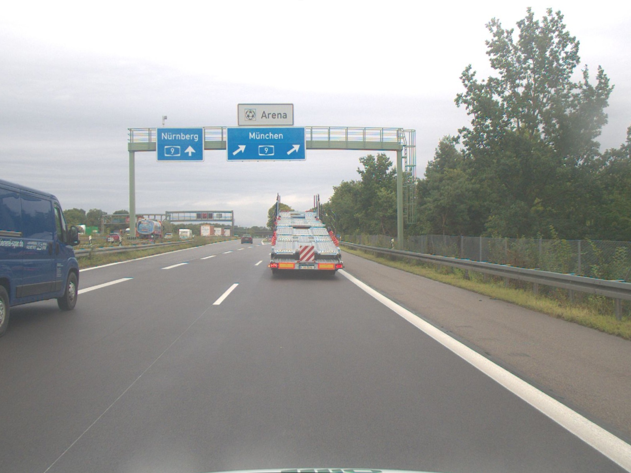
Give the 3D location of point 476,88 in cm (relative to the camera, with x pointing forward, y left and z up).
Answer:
(2834, -714, 626)

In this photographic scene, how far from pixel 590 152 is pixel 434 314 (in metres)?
21.3

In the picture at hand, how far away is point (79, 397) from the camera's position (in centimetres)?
589

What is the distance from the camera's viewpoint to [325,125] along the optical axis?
44632 mm

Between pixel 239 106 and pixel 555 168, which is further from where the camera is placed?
pixel 239 106

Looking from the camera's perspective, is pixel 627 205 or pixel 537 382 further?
pixel 627 205

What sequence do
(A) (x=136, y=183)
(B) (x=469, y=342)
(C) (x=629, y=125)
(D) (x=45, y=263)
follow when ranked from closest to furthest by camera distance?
(B) (x=469, y=342)
(D) (x=45, y=263)
(C) (x=629, y=125)
(A) (x=136, y=183)

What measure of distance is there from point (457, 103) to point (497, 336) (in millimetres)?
23188

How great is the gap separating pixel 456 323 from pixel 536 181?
22563mm

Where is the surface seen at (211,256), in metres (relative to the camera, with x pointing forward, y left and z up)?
(42.44, 6.99, -1.23)

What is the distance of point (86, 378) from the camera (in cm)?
657

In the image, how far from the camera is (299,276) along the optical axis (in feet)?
68.9

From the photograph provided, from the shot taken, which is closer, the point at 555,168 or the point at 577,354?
the point at 577,354

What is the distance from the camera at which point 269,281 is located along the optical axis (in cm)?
2006

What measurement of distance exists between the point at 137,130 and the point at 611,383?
41.5 metres

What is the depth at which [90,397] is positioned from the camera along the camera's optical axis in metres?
5.82

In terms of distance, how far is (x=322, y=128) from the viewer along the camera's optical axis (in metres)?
45.3

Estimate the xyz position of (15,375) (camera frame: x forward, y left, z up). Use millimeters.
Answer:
(6648, 3171, -1404)

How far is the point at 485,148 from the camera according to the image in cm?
3023

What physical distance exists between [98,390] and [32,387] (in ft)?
2.31

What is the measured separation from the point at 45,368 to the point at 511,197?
25.7m

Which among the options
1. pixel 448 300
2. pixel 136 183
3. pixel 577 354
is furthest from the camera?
pixel 136 183

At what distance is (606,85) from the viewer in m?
29.3
